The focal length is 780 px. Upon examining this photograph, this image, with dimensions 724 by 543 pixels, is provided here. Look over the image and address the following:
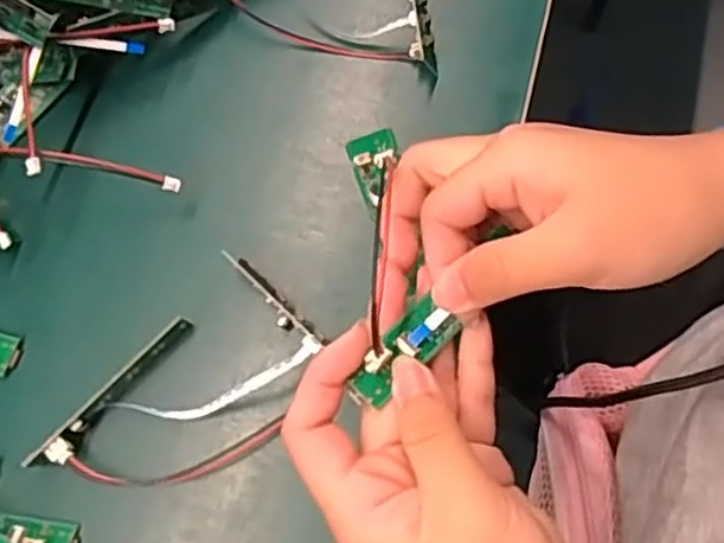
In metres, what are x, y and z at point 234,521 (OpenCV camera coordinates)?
(-0.052, 0.101, 0.349)

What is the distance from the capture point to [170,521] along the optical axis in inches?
13.83

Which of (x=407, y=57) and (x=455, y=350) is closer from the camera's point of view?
(x=455, y=350)

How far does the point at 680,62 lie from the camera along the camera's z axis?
3.788 ft

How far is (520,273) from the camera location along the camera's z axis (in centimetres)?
25.5

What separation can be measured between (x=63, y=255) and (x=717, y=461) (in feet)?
1.011

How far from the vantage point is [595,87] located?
120.2 cm

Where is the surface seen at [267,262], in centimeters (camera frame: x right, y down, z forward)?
(-4.4, -0.6, 37.7)

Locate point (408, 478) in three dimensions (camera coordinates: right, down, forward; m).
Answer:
(0.016, 0.065, 0.267)

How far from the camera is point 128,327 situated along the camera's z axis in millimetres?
376

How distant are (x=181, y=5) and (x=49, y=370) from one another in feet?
0.607

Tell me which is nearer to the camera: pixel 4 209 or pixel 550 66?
pixel 4 209

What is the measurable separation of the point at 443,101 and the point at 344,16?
74mm

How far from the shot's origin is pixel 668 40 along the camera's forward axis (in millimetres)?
1133

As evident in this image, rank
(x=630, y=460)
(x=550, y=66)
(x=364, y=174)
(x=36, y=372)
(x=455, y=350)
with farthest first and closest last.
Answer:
(x=550, y=66) → (x=630, y=460) → (x=36, y=372) → (x=364, y=174) → (x=455, y=350)

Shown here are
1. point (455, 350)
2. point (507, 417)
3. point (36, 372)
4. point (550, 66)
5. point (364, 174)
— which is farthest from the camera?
point (550, 66)

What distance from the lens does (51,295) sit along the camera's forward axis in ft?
1.252

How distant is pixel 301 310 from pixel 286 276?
17 mm

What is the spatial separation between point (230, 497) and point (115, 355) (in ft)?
0.273

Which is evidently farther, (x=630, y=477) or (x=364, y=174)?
(x=630, y=477)

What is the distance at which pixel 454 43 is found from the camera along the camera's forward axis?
39.4 centimetres

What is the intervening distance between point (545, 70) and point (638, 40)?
147mm

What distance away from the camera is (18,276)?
384mm
